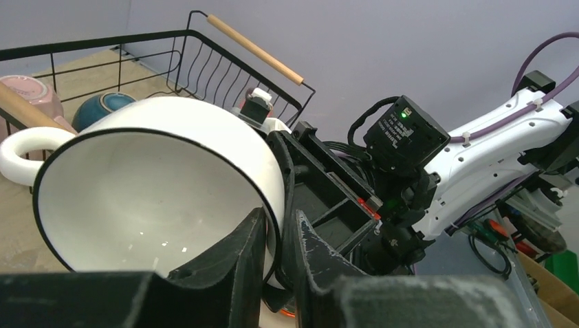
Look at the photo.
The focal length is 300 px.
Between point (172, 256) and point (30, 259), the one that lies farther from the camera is point (30, 259).
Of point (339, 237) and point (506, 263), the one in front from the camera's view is point (339, 237).
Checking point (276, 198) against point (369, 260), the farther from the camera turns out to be point (369, 260).
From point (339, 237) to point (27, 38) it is 67.1 centimetres.
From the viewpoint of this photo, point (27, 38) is 53.5 centimetres away.
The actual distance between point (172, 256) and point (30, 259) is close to 33.1 centimetres.
